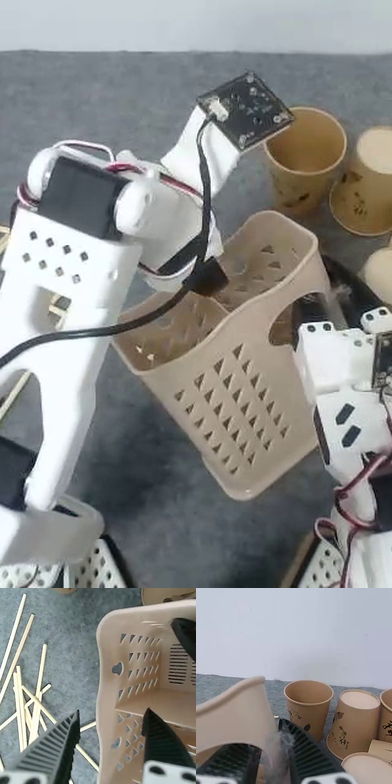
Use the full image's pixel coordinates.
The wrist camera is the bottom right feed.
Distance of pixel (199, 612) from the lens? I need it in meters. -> 0.449 meters
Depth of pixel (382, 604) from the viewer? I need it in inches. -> 14.6 inches
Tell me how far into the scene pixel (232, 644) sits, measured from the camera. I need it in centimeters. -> 48.0 centimeters
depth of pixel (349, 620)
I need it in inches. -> 15.7 inches
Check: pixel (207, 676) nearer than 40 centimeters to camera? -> no
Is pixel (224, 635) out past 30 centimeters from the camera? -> yes
